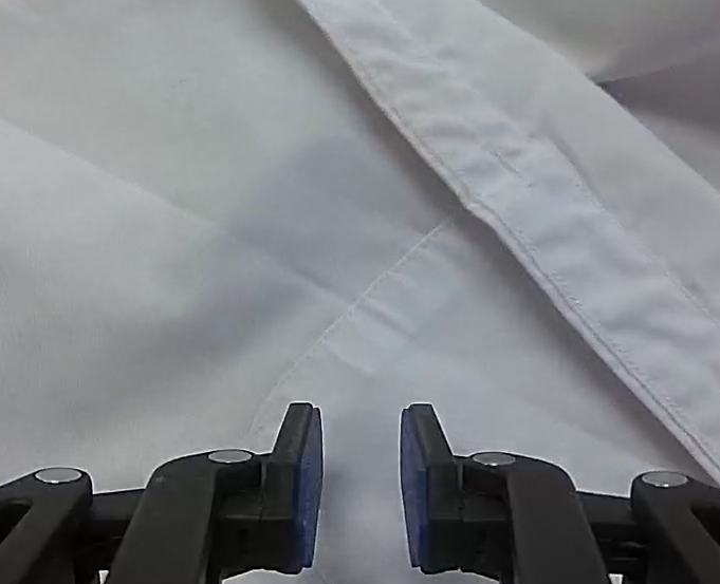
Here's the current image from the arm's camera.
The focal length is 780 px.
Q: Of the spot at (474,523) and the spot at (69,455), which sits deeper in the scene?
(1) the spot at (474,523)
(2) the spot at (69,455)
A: 2
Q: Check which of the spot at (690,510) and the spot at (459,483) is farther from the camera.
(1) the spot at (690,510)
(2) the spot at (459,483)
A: 2
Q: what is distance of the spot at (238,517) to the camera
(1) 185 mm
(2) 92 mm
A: 2
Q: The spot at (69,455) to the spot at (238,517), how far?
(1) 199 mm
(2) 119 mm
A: 2
